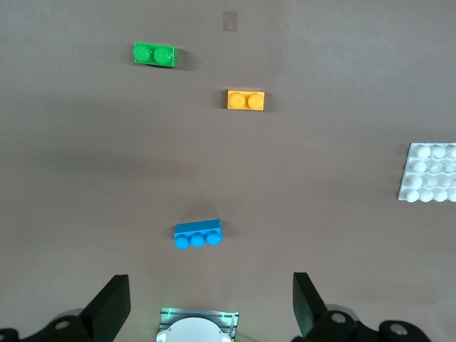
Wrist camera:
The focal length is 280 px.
how much left or right till im lined up with the blue three-stud brick near (198, 234)
Use millimeters. Answer in a sentence. Seen from the wrist camera, the blue three-stud brick near (198, 234) is offset from the fingertips by 55 mm left.
how much left or right till im lined up with the yellow block near (246, 100)
Use millimeters. Answer in a sentence. Seen from the wrist camera, the yellow block near (246, 100) is offset from the fingertips by 37 mm right.
how much left or right till im lined up with the green two-stud brick near (153, 53)
Use millimeters. Answer in a sentence. Seen from the wrist camera, the green two-stud brick near (153, 53) is offset from the fingertips by 112 mm left.
What is the depth gap between the gripper fingertips and the green two-stud brick near (153, 53), along the approach direction only (millimeters)? Answer in a sentence. Only counting the approach direction, the green two-stud brick near (153, 53) is forward of the fingertip plane by 292 mm.
For pointing straight at the yellow block near (246, 100), is the needed shift up or down in the camera frame? Answer in a sentence. In image space, the end effector points at the yellow block near (246, 100) after moving up.
From the fingertips, how far forward (along the gripper axis) is the blue three-stud brick near (198, 234) (millimeters)? Answer in a sentence. For the fingertips to be even with the blue three-stud brick near (198, 234), the arm must advance 394 mm.
